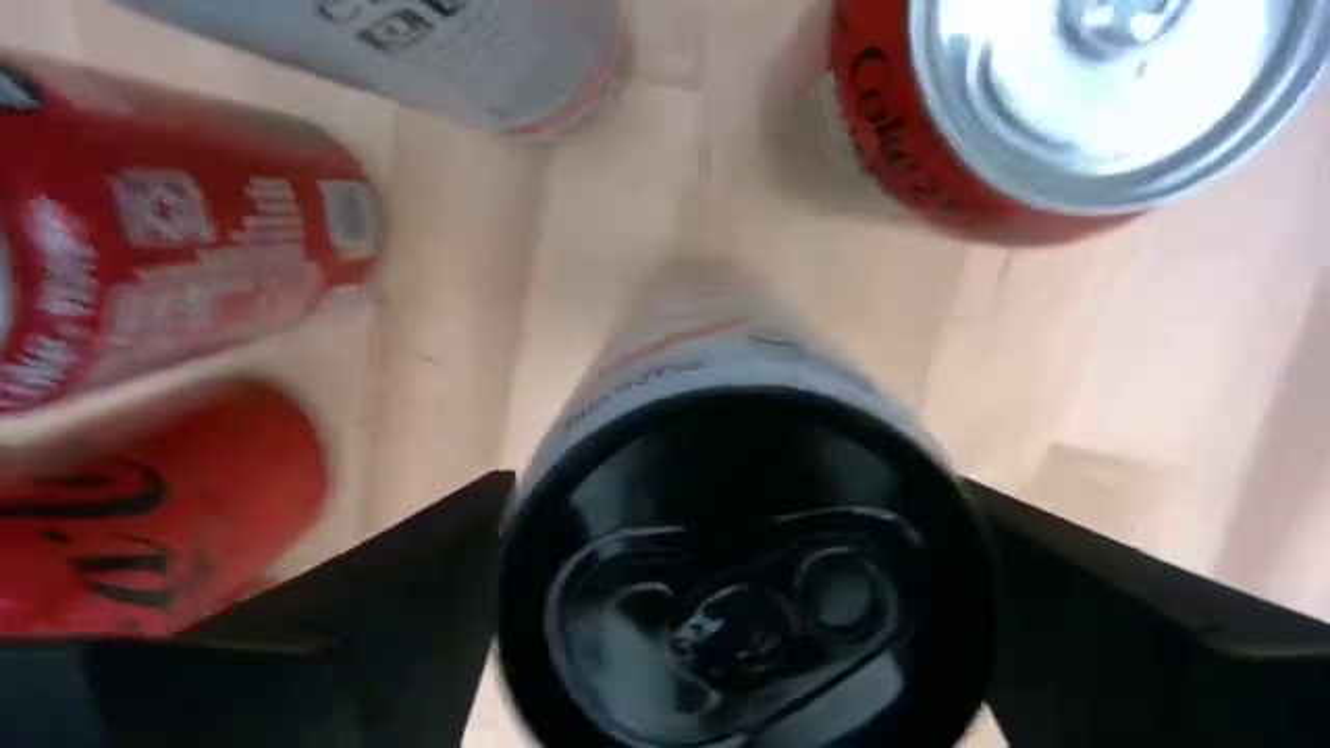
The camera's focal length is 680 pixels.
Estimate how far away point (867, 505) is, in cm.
7.3
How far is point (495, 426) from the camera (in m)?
0.232
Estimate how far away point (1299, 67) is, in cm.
8.7
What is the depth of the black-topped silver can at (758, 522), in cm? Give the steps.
Real span ≈ 5.4 cm
Edges: (503, 522), (979, 522)
Span in pixels = 979 − 503 = 476 px
Distance from the camera = focal length × real span / span in pixels = 680 × 5.4 / 476 = 7.7 cm
